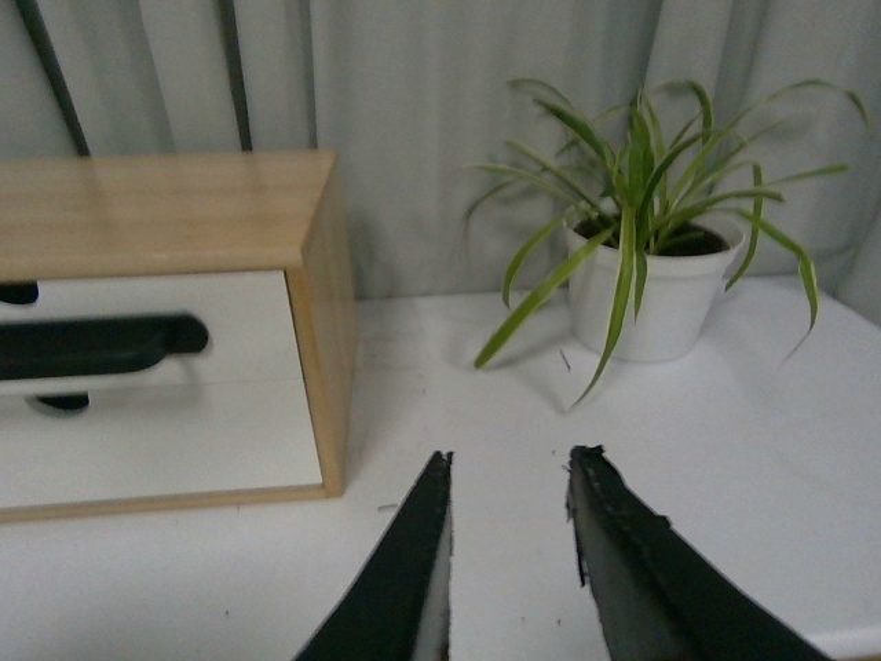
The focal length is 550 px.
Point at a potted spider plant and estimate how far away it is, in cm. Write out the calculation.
Position in the image: (653, 221)
Edge pixels: (666, 83), (666, 358)
Size in pixels = 358 - 83 = 275 px
Physical size ~ 28.6 cm
Distance from the camera = focal length * physical size / size in pixels = 550 * 28.6 / 275 = 57.2 cm
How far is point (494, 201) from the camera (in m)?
0.641
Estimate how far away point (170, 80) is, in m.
0.526
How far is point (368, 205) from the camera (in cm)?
62.8
